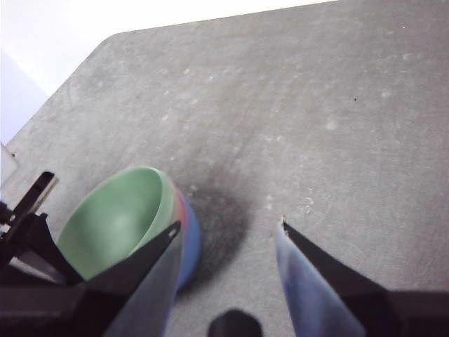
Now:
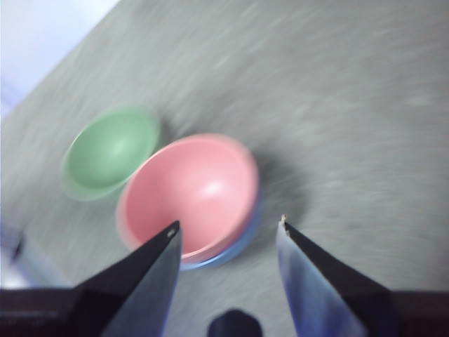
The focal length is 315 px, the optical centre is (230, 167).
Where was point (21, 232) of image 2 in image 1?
out of view
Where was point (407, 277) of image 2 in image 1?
hidden
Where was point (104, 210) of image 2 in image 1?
hidden
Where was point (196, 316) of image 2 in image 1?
out of view
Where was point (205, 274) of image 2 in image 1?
hidden
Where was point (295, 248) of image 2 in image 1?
on the gripper
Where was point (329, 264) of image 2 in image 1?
on the gripper
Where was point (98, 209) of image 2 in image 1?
hidden
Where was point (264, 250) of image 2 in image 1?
[214, 279]
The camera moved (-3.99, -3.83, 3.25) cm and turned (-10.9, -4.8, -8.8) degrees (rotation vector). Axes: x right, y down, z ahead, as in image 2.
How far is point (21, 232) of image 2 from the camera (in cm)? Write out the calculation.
Match in image 1: out of view, so can't triangulate
Depth by eye ≈ 51.7 cm
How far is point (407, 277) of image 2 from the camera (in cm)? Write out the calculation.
Match in image 1: hidden, so can't triangulate
Depth by eye ≈ 30.3 cm
